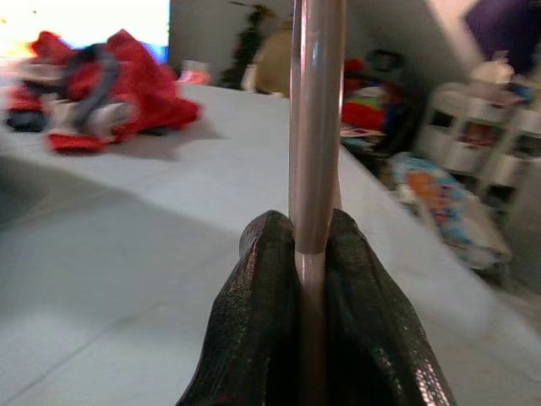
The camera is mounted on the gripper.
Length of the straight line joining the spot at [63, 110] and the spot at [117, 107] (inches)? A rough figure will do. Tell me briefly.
Straight-line distance, the spot at [63, 110] to the spot at [117, 107]: 2 inches.

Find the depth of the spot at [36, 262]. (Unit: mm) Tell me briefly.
The depth of the spot at [36, 262] is 193 millimeters.

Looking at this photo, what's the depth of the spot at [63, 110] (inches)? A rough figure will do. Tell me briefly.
Seen from the camera, the spot at [63, 110] lies at a depth of 13 inches.

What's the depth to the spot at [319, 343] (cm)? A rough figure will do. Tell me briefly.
In this image, the depth of the spot at [319, 343] is roughly 7 centimeters.

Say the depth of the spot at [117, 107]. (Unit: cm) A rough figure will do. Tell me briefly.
The range from the camera to the spot at [117, 107] is 35 centimeters.

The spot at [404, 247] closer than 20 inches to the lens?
yes

